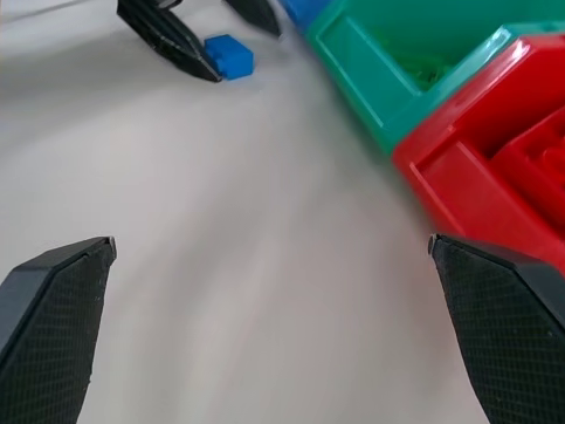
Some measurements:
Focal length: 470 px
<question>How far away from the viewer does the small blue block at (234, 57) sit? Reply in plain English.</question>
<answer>It's about 287 millimeters away.</answer>
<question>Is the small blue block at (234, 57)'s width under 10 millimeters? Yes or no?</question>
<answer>no</answer>
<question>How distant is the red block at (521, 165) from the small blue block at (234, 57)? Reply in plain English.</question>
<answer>Best guess: 181 millimeters.</answer>
